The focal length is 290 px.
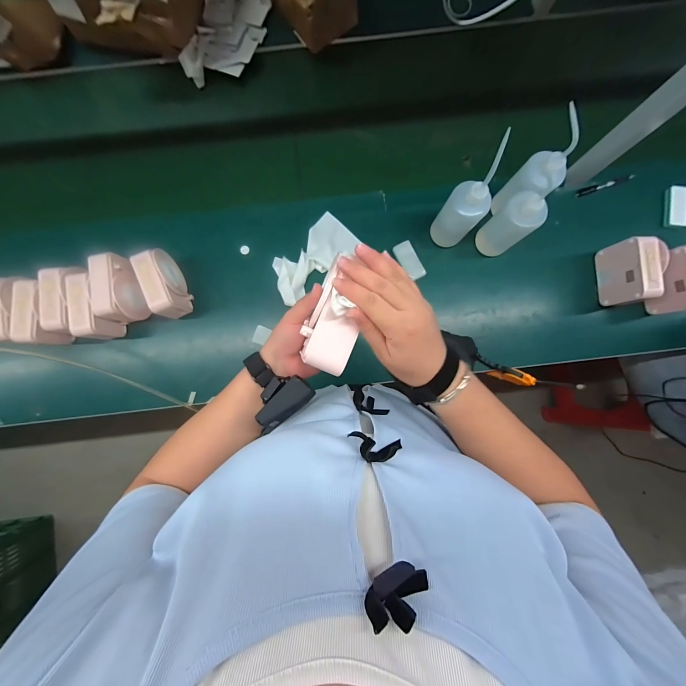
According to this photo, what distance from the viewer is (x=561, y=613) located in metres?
0.187

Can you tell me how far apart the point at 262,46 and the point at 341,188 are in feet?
1.220

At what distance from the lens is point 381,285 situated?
10.86 inches

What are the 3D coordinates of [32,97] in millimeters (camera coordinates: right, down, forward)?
(-871, -689, 808)

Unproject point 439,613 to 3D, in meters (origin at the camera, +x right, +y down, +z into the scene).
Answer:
(0.057, 0.161, 0.172)

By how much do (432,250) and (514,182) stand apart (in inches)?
7.69

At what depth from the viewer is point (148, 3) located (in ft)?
1.867

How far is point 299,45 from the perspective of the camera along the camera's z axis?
2.310ft

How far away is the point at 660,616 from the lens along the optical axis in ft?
0.683

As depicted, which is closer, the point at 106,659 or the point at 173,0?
the point at 106,659

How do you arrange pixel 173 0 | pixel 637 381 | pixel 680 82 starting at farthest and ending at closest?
pixel 637 381 → pixel 173 0 → pixel 680 82

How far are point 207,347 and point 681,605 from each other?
1.862 m

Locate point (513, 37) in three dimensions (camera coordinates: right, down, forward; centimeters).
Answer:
(42.0, -75.2, 70.8)

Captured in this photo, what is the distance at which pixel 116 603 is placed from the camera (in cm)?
17.6

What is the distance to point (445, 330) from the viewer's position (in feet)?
2.150

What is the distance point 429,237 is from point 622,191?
0.456 m

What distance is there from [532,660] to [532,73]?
3.616 feet

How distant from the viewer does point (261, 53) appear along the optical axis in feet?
2.216

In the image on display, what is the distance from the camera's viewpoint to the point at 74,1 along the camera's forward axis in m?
0.584

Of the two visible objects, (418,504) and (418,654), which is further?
(418,504)

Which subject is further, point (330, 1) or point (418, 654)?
point (330, 1)

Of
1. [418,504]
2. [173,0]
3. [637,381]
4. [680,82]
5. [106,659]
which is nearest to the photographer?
[106,659]

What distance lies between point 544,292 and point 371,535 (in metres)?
0.693
